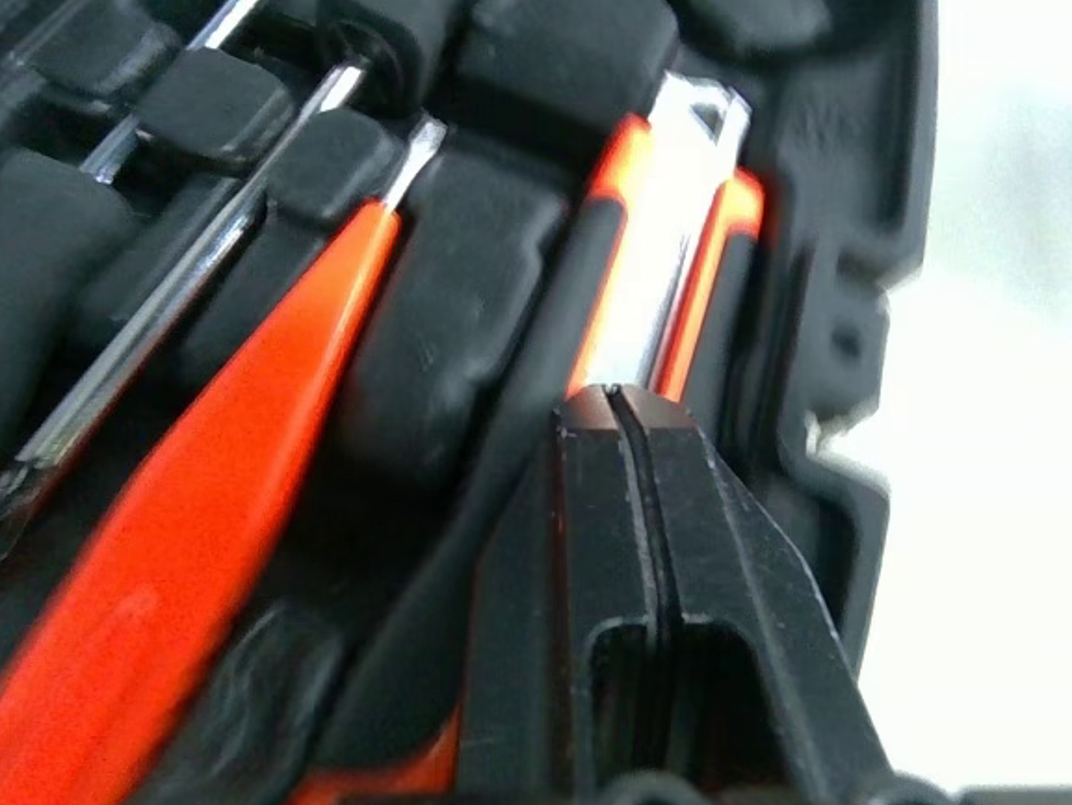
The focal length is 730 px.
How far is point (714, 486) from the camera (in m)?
0.069
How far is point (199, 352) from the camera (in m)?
0.092
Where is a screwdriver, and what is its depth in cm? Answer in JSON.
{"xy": [75, 720], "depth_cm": 7.0}
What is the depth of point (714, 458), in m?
0.077
